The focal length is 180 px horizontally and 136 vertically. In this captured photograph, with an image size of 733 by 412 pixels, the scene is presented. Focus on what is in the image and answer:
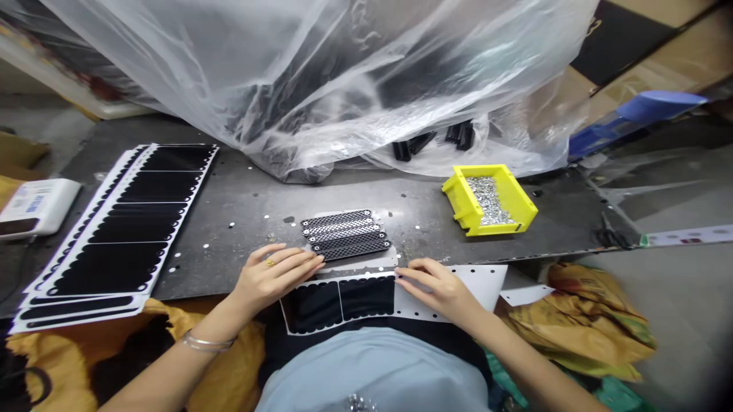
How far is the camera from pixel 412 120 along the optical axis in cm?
33.3

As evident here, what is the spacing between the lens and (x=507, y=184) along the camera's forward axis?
366mm

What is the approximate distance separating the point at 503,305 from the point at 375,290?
20.00 inches

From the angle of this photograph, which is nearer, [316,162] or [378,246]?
[378,246]

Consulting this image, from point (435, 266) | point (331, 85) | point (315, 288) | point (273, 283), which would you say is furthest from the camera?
point (315, 288)

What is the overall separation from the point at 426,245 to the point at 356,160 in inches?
11.82

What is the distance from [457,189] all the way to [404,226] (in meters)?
0.149

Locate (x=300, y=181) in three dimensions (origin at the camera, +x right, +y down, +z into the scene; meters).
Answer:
(-0.131, -0.076, 0.401)

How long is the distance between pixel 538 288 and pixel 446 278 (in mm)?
530

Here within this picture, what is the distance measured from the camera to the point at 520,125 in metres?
0.487

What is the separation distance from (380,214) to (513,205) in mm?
262

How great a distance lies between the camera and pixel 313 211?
1.250 feet

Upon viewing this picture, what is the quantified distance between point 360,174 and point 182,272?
0.417 m

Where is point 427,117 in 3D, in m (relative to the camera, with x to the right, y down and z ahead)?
(0.123, -0.213, 0.327)

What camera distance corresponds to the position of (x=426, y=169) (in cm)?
43.2

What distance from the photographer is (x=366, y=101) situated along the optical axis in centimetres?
37.3

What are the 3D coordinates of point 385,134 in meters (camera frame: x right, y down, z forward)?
(0.049, -0.181, 0.340)

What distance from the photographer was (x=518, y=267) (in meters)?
0.610

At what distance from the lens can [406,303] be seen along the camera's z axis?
0.351 meters

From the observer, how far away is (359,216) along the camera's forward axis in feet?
1.140

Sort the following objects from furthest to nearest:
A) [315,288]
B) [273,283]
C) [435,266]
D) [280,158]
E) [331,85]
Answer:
[315,288], [280,158], [331,85], [435,266], [273,283]

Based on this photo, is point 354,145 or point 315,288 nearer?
point 354,145
